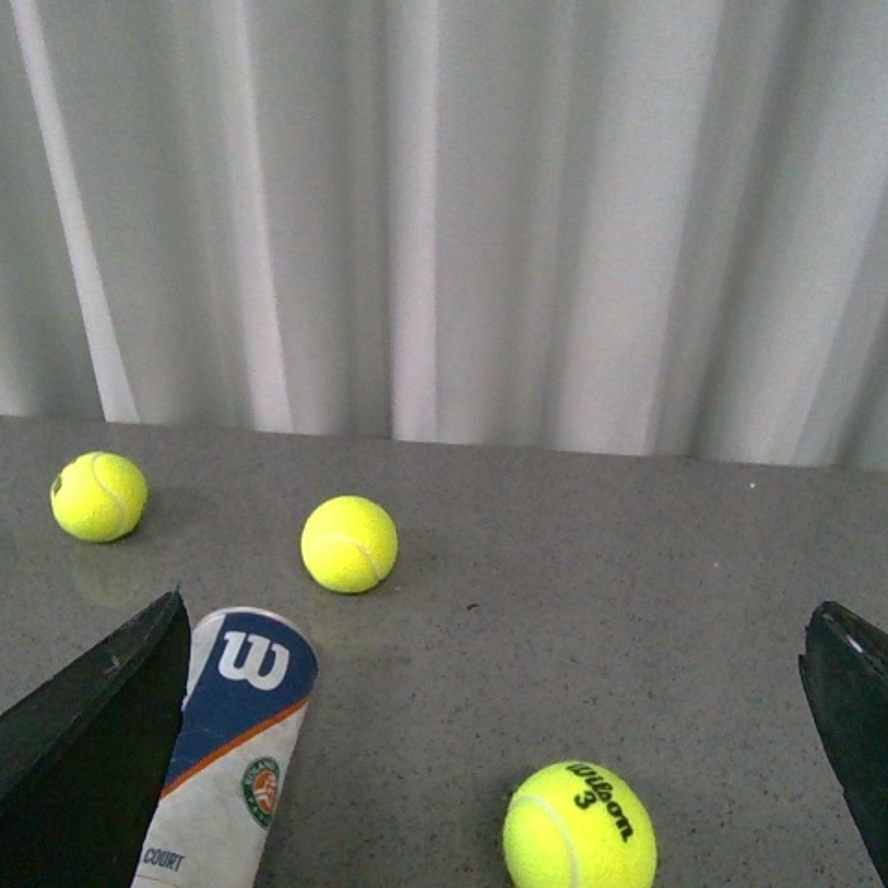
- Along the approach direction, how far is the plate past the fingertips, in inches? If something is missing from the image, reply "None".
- None
- Can you see a can? (Y/N)
- Y
